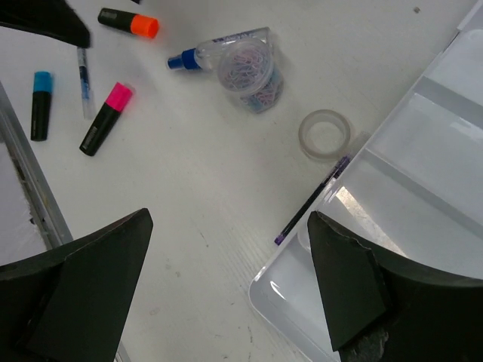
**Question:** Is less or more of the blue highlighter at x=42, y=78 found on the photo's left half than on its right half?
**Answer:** more

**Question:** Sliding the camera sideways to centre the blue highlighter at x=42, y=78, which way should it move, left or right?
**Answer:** left

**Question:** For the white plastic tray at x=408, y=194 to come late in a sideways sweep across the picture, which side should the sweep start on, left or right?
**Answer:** left

